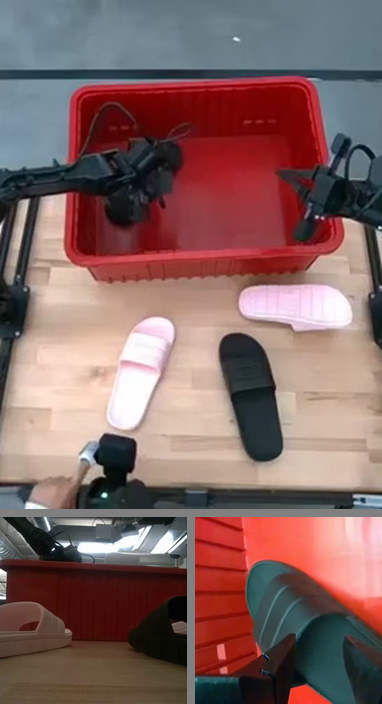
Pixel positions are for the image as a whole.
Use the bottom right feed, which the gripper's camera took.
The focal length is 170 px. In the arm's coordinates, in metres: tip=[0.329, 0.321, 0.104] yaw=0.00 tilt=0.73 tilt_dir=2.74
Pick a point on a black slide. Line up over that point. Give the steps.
Black slide: at (303, 625)
Where the gripper would land: (357, 628)
Offset right in the picture ~ -0.034 m
Offset up in the picture ~ 0.004 m
Picture right, in the arm's axes = (cos(yaw), sin(yaw)) = (cos(0.00), sin(0.00)) = (1.000, 0.000)
Picture up, in the arm's axes = (-sin(yaw), cos(yaw)) = (0.000, 1.000)
Move = offset right * picture right + offset up * picture up = -0.034 * (1.000, 0.000) + 0.004 * (0.000, 1.000) = (-0.034, 0.004) m
Goal = tip + move = (0.329, 0.321) + (-0.034, 0.004) = (0.295, 0.325) m
Distance to move = sqrt((-0.034)**2 + 0.004**2) = 0.034 m
Lined up to begin with (within 0.02 m)? 0.034 >= 0.02, so no
